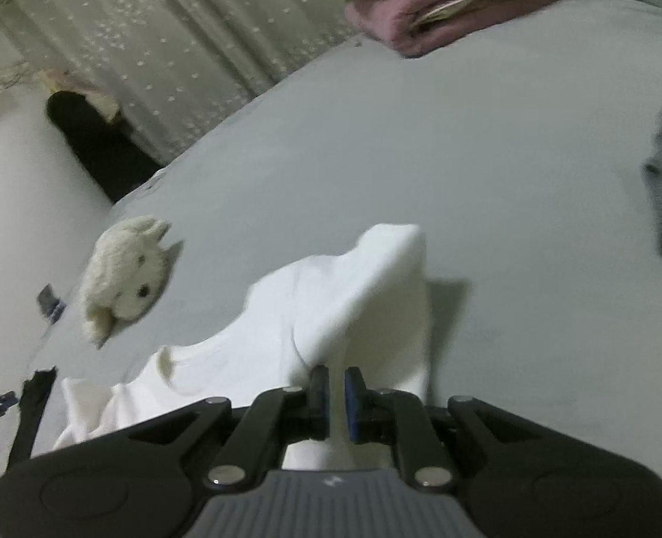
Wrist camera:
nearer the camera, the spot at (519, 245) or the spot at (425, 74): the spot at (519, 245)
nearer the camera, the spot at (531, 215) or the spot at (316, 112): the spot at (531, 215)
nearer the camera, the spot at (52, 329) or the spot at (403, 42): the spot at (403, 42)
